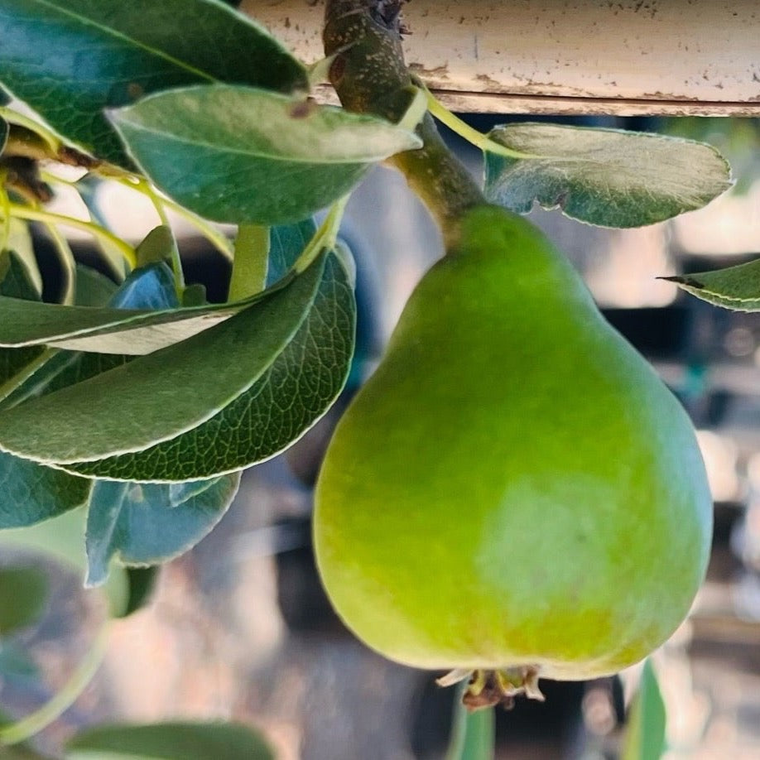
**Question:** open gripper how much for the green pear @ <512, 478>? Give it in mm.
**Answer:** 62 mm.

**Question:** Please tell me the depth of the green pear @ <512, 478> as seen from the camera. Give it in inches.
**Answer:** 8.3 in.

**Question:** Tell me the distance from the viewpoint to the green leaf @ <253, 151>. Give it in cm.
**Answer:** 20.4 cm.

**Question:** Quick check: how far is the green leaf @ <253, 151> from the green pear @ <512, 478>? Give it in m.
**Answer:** 0.064 m.

